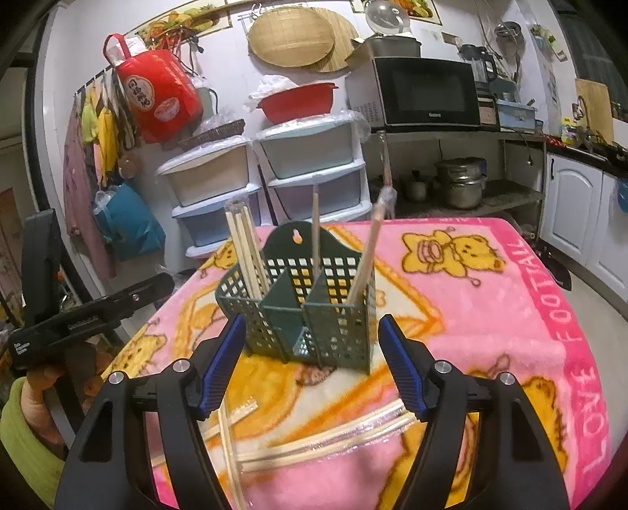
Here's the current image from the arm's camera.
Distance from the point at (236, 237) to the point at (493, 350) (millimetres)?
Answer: approx. 354 millimetres
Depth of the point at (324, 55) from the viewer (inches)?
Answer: approx. 31.0 inches
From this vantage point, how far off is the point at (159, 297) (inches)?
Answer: approx. 6.2 inches
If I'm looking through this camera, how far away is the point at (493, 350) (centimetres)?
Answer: approx. 20.9 centimetres
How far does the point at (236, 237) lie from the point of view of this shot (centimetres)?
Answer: approx. 30.4 centimetres
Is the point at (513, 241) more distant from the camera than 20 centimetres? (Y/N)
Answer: Y
